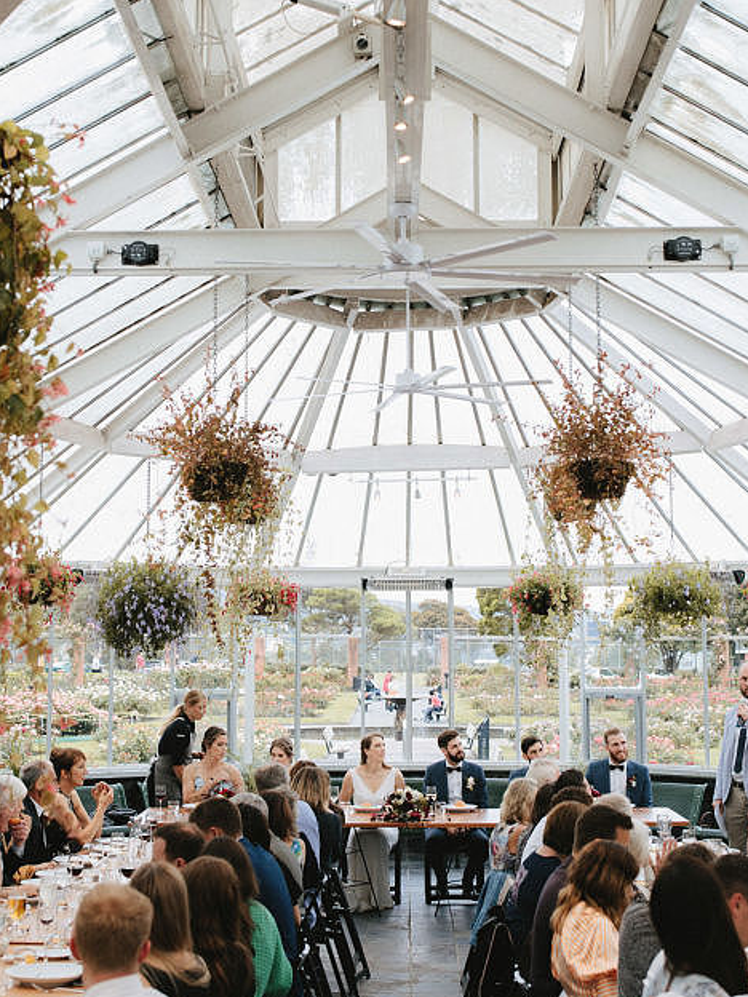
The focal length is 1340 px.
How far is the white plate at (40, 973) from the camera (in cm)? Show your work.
Opposite edges: (7, 975), (81, 972)
Actual span ≈ 27.6 cm
Span in pixels = √((81 - 7)² + (975 - 972)²) = 74 px
Depth = focal length × actual span / span in pixels = 1340 × 27.6 / 74 = 499.8 cm
